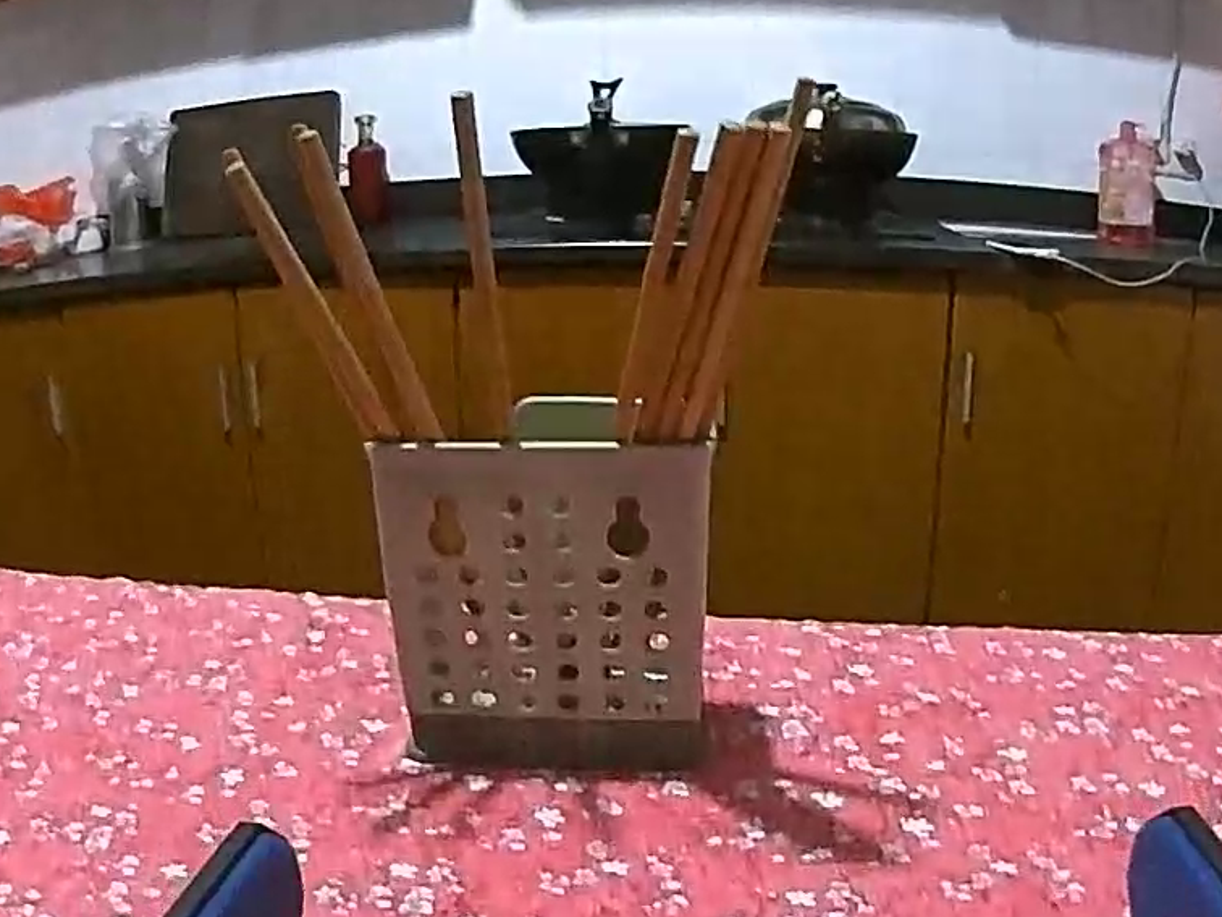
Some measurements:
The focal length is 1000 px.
**Question:** Using depth, how far is the metal holder seen at (553, 557) from the chopstick seen at (311, 308) (inches)? Digits only.
**Answer:** 5.1

**Question:** How far into the scene is the chopstick seen at (311, 308), counting from the camera (inches)? Digits only.
**Answer:** 13.1

**Question:** how wide would u say the metal holder seen at (553, 557) is
(in inches) Digits only.
**Answer:** 5.0

